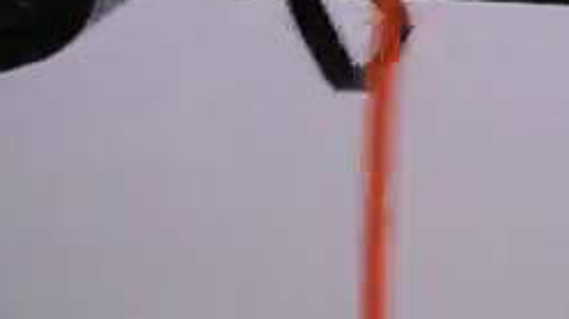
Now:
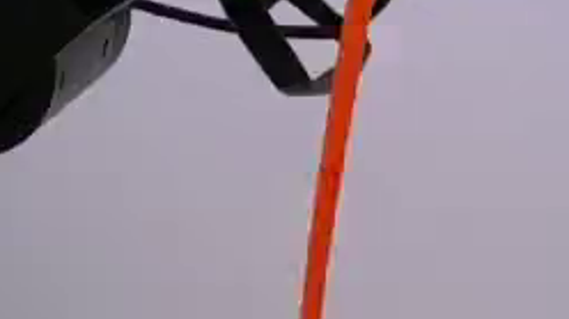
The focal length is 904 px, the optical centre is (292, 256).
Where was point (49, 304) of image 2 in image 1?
[87, 263]
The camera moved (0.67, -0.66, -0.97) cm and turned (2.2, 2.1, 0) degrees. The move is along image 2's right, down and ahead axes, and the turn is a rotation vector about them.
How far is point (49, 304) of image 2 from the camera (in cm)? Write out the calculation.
In image 1: (87, 263)
Lens distortion: small
With the camera's turn undone = (87, 263) rotated by (-2.2, -2.1, 0) degrees = (52, 298)
Disparity in y = 298 - 304 = -6 px, too small to triangulate
Depth: about 88.6 cm
